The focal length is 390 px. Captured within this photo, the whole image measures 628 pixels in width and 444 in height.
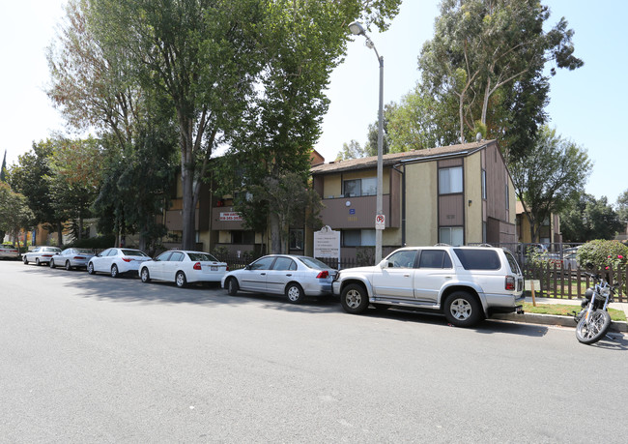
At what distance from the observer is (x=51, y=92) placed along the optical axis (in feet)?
84.9

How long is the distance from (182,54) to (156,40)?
1691 mm

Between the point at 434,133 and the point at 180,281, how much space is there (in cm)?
2897

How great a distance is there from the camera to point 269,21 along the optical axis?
17.8m

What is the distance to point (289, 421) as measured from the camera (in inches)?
146

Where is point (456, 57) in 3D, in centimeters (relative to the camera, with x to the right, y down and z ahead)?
(1143, -1318, 3152)

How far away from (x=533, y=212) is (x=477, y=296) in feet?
123

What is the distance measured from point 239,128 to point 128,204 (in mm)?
10304

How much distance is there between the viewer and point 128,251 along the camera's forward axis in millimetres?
19984

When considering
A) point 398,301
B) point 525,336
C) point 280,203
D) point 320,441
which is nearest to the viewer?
point 320,441

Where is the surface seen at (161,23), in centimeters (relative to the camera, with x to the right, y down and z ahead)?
(-777, -1011, 2005)

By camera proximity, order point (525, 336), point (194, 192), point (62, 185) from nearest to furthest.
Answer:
1. point (525, 336)
2. point (194, 192)
3. point (62, 185)

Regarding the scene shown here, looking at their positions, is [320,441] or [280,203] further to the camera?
[280,203]

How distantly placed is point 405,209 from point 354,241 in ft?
11.0

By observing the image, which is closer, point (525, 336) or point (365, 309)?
point (525, 336)

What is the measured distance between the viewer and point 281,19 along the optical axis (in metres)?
18.2

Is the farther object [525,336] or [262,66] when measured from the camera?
[262,66]

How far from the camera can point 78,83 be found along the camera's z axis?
25.7m

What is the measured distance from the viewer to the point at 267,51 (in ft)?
61.4

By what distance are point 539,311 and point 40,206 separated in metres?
42.4

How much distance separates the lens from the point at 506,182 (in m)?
25.8

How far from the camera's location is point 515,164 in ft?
129

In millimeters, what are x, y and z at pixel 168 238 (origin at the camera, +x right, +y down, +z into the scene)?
(-11243, 1270, 30375)
